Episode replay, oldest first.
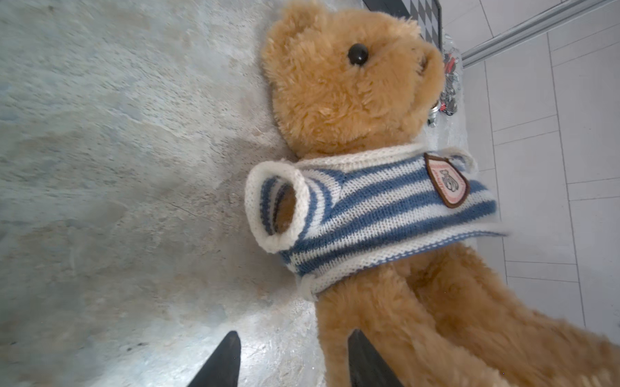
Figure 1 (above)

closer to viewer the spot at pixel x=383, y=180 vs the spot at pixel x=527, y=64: the spot at pixel x=383, y=180
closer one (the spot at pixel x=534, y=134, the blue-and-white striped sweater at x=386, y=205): the blue-and-white striped sweater at x=386, y=205
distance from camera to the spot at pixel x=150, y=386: 4.4 in
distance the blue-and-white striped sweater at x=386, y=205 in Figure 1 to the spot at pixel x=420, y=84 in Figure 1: 2.9 in
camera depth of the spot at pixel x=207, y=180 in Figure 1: 5.9 in
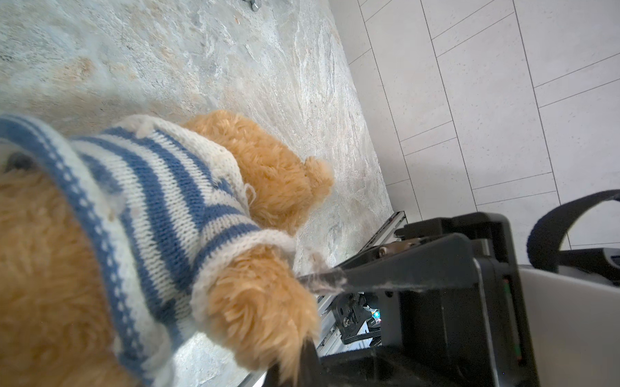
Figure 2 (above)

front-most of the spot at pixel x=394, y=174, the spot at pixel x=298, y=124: the spot at pixel x=298, y=124
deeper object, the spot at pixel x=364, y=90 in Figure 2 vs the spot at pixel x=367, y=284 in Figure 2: the spot at pixel x=364, y=90 in Figure 2
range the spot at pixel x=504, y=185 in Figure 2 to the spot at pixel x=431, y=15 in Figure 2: 15.5 in
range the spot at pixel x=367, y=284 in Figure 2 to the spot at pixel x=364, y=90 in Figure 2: 26.1 in
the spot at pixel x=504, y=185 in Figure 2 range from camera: 22.2 in
